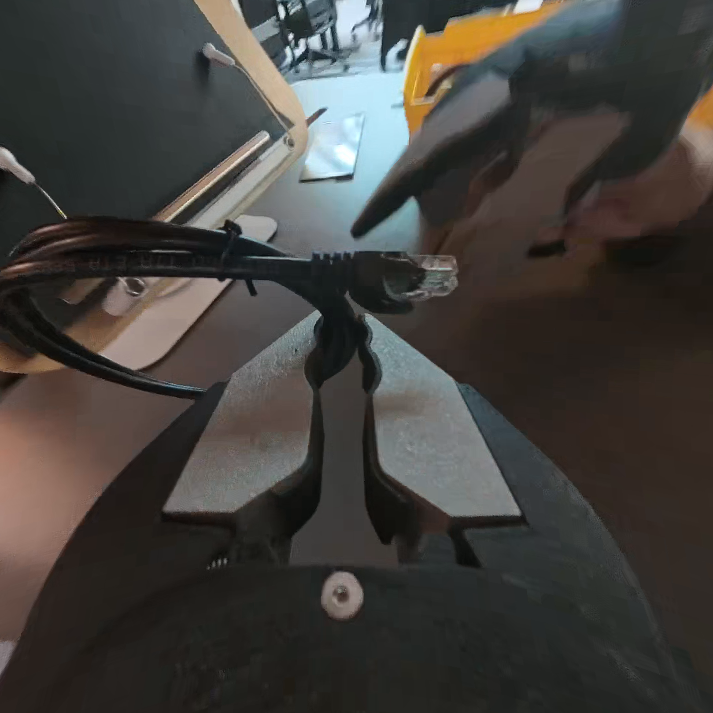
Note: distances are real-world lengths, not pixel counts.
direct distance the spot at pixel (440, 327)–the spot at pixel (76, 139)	26.5 centimeters
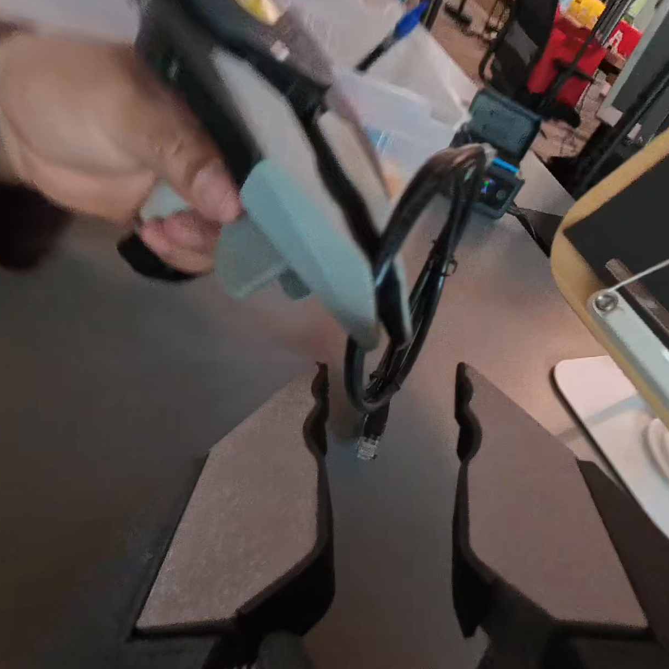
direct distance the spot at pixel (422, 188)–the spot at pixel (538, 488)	10.2 centimeters
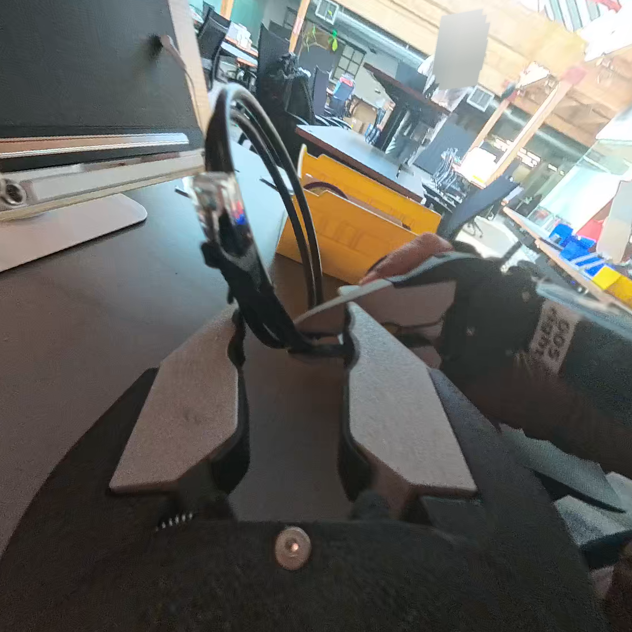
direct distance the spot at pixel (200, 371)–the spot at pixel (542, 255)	314.5 centimeters
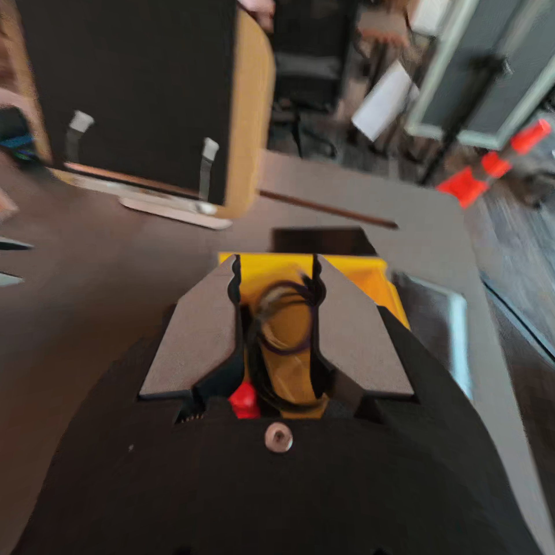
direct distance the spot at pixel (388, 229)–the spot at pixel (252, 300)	33.1 centimeters
